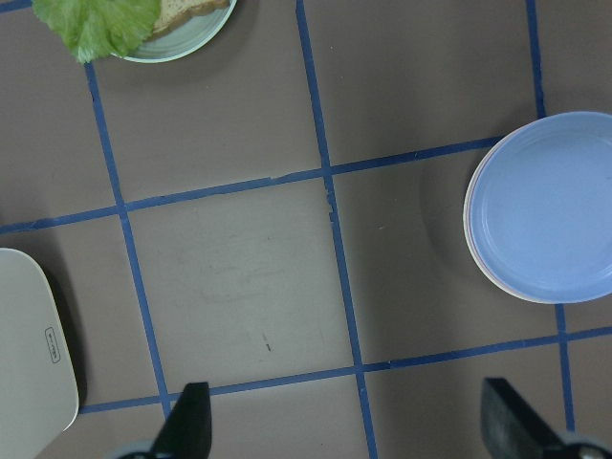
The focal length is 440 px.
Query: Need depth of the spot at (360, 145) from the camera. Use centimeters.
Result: 49.9 centimeters
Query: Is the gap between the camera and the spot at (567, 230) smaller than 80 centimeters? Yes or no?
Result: Yes
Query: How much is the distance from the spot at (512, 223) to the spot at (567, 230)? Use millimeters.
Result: 63 millimeters
